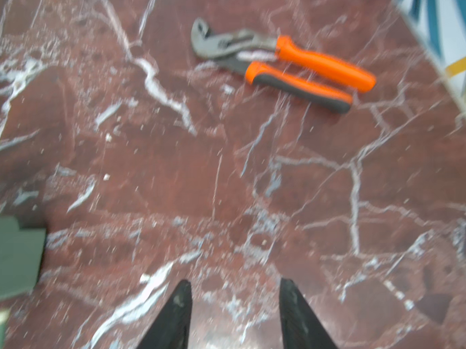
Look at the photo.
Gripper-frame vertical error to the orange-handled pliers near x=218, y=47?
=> Up: 0.081 m
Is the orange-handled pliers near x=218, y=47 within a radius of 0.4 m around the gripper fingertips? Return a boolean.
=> True
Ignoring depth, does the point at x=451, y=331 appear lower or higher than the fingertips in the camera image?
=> Lower
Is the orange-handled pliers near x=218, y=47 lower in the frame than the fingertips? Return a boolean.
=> False
